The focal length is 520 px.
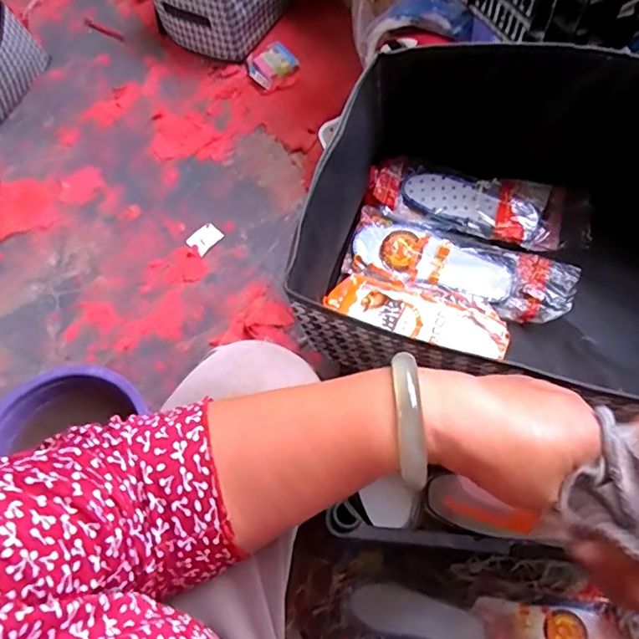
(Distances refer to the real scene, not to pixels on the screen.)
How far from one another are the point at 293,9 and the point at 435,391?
134.9 centimetres

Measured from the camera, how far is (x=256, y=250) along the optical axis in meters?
1.035

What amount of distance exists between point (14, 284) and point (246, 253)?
1.742ft

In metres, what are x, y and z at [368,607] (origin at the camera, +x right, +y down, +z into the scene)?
(0.067, 0.394, 0.716)

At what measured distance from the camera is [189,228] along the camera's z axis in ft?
3.534

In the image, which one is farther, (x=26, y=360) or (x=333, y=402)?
(x=26, y=360)

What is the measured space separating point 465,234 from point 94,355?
0.749m

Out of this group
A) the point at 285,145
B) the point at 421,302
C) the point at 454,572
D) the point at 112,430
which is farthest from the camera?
the point at 285,145

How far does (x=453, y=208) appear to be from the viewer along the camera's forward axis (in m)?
0.642

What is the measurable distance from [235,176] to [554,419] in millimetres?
971

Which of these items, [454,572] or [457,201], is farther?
[454,572]

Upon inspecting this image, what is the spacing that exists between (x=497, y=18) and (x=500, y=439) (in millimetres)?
724

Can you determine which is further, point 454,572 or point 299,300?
point 454,572

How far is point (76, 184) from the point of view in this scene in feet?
3.920

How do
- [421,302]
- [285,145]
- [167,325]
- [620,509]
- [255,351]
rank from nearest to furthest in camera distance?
1. [620,509]
2. [255,351]
3. [421,302]
4. [167,325]
5. [285,145]

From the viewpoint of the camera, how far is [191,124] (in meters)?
1.223

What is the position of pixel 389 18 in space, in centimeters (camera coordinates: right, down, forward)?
(12.9, -55.7, 96.9)

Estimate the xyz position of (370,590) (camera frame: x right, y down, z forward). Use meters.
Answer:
(0.070, 0.375, 0.723)

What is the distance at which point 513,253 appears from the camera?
0.607 meters

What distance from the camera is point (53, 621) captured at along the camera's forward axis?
218 millimetres

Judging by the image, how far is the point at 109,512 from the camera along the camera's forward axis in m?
0.271

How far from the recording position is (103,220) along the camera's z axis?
115.5 centimetres

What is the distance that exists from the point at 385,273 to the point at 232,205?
58.8cm
